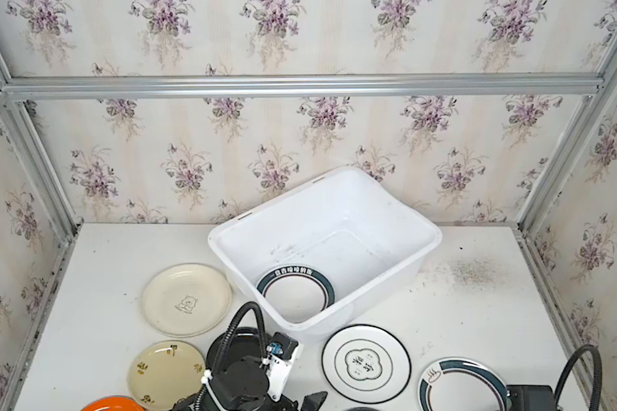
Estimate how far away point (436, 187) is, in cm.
122.2
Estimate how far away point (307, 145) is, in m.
1.139
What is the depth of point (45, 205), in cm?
116.3
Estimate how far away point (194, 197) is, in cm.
122.2
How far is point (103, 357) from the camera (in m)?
0.983
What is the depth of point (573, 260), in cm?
111.9
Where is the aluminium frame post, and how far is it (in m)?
(72, 221), 1.240 m
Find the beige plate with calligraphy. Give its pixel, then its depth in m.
(155, 369), 0.965 m
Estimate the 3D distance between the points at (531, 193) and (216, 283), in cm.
82.7
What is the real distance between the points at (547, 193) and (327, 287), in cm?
61.1
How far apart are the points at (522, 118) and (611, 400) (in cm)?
63.1
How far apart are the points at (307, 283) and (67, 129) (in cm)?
65.7
